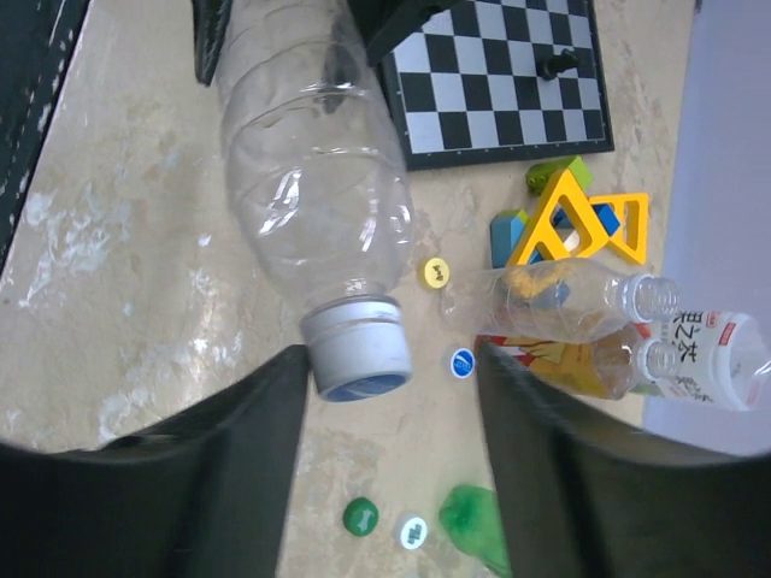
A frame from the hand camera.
Suppose the image is rotated 180 degrees. Which of the green bottle near (470, 518) or the white cap near (354, 337) would end up nearer the top edge?
A: the white cap
B: the green bottle
B

If the photo is trimmed a little at a time from the top, which of the yellow cap near (435, 270) or the green cap near (359, 517) gets cut off first?
A: the green cap
B: the yellow cap
B

Moving at the same steady speed straight from the camera, which could the gripper reach last, the green cap near (359, 517) or the white cap near (354, 337)?
A: the white cap
B: the green cap
B

Suppose a cable pulls the yellow cap near (435, 270) and the white cap near (354, 337) toward the lens at the same speed. Does the white cap near (354, 337) arrive first?
A: no
B: yes
B

